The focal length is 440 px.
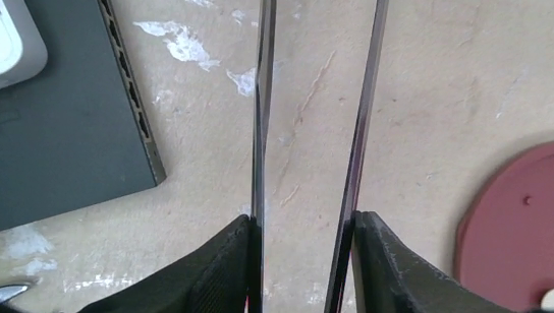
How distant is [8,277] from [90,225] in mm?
45

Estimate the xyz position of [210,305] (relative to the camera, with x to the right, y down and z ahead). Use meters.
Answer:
(-0.013, 0.029, 0.088)

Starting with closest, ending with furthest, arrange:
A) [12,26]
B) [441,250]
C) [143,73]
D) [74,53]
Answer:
[12,26], [74,53], [143,73], [441,250]

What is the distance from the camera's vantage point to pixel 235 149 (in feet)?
0.758

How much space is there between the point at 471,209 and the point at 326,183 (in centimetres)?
8.4

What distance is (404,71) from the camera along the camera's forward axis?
0.233 meters

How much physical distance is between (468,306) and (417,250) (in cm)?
18.3

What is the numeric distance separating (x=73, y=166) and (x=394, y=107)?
15.8cm

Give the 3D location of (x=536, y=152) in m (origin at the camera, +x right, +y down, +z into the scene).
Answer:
(0.148, -0.002, 0.234)

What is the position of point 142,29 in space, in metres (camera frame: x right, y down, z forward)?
(-0.065, -0.062, 0.222)

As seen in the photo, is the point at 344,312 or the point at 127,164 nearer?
the point at 127,164

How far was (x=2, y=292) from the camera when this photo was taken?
0.226 m

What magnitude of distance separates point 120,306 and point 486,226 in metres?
0.222

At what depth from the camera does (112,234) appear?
0.231 m

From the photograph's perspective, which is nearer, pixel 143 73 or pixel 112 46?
pixel 112 46

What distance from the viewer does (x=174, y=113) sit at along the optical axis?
227 mm

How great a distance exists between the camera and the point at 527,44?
0.777ft

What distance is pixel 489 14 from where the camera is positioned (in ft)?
0.767

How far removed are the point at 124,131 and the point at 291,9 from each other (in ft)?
0.332

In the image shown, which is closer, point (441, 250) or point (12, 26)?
point (12, 26)

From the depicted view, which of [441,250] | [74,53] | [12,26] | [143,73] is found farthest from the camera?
[441,250]

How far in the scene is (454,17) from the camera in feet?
0.763

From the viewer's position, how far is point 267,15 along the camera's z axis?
0.739ft
